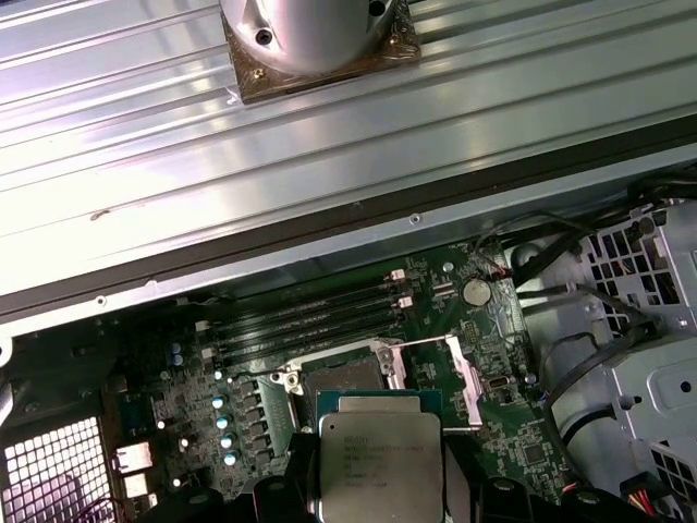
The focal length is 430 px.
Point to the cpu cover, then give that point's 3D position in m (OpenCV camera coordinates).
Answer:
(461, 371), at (0.083, 0.076, 0.315)

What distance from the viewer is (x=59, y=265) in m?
0.363

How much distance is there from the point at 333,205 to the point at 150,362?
0.189m

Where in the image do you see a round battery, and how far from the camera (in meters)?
(474, 291), 0.319 meters

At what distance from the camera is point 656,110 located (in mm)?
354

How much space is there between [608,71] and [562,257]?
0.168 metres

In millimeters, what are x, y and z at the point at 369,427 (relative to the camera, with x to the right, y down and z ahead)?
(7, 54, 145)

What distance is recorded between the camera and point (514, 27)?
0.373 m

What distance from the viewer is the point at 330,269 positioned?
1.006 feet

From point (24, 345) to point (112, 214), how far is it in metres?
0.192

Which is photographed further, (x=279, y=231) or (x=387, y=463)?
(x=279, y=231)

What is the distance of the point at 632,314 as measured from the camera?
0.930ft

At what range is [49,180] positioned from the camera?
0.371m

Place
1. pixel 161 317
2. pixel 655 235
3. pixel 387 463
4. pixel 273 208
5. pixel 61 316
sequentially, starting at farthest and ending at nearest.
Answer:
pixel 273 208, pixel 161 317, pixel 655 235, pixel 61 316, pixel 387 463

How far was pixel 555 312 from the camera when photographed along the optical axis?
33.5cm

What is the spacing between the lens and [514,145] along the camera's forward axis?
357 mm

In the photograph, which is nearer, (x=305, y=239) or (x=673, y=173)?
(x=305, y=239)

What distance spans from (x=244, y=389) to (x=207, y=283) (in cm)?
15.8

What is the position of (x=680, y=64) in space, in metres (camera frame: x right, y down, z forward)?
(0.280, -0.171, 0.360)
